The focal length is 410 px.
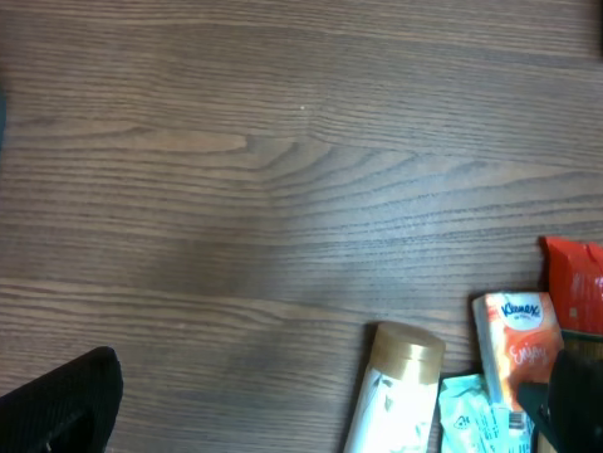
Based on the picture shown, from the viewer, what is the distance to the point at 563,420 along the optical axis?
0.080 m

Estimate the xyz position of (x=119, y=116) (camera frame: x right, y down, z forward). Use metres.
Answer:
(-0.138, -0.084, 0.321)

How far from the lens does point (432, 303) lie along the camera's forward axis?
11.95 inches

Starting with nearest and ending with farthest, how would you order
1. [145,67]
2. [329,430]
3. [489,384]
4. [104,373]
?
[104,373] → [489,384] → [329,430] → [145,67]

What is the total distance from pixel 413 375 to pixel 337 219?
12.3cm

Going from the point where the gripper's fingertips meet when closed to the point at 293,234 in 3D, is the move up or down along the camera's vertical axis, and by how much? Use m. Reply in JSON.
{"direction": "up", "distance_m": 0.028}

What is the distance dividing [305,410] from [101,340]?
0.526 feet

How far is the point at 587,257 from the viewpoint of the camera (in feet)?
0.932

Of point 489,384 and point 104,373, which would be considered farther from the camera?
point 489,384

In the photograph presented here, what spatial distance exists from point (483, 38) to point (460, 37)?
0.060ft

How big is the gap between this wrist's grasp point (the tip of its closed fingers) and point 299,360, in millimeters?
220

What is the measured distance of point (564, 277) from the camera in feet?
0.923

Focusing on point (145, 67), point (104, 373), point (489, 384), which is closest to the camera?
point (104, 373)

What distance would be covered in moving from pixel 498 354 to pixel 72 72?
14.72 inches

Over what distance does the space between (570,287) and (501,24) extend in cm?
21.1

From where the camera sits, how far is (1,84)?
1.067 feet

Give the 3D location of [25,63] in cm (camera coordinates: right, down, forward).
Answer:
(-21.1, -12.5, 32.6)

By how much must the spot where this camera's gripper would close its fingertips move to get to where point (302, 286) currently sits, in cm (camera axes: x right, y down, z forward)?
(-0.5, 1.1, 21.3)

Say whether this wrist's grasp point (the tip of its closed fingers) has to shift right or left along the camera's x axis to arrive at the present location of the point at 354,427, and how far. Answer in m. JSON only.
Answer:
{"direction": "right", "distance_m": 0.030}

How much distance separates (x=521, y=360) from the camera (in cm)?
26.2

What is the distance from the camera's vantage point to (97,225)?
316 millimetres

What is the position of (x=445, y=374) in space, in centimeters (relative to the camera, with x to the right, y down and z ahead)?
(10.9, 11.2, 30.0)

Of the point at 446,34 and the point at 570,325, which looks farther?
the point at 446,34

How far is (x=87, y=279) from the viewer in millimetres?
314

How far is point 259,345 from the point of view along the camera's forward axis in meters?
0.306

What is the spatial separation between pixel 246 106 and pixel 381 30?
122 millimetres
